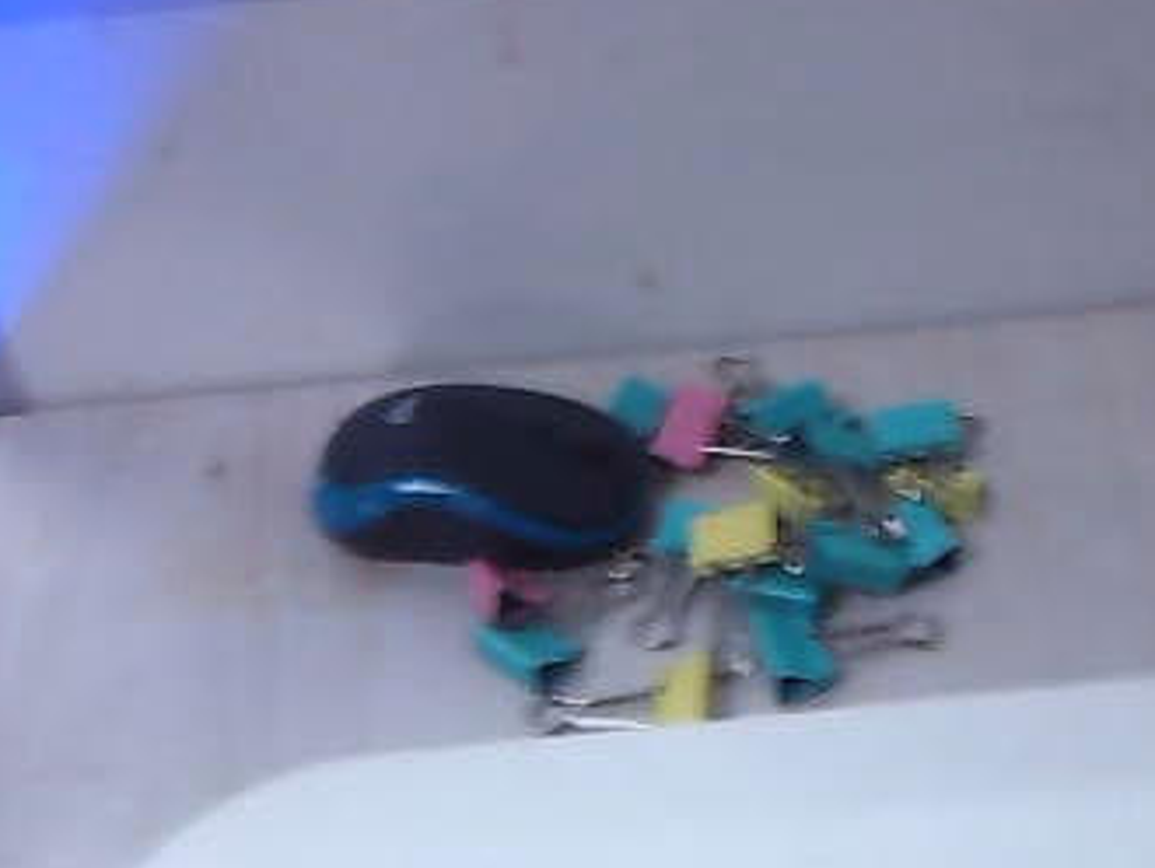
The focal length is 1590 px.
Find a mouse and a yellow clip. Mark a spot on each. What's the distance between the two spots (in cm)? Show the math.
Mouse: pixel (449, 474), depth ≈ 44.2 cm
Yellow clip: pixel (736, 537), depth ≈ 43.5 cm
Offset across the image ≈ 8.2 cm
Depth offset = 44.2 − 43.5 = 0.7 cm
Distance = √(offset across the image² + depth offset²) = √(8.2² + 0.7²) = 8.2 cm
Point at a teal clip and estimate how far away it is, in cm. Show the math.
Location: (526, 652)
Edges: (484, 656), (579, 656)
Size in the image = 579 − 484 = 95 px
True size ≈ 2.6 cm
Depth = focal length × true size ÷ size in the image = 1590 × 2.6 ÷ 95 = 43.5 cm
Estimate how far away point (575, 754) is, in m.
0.330
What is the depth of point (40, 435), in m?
0.524
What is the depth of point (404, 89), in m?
0.466
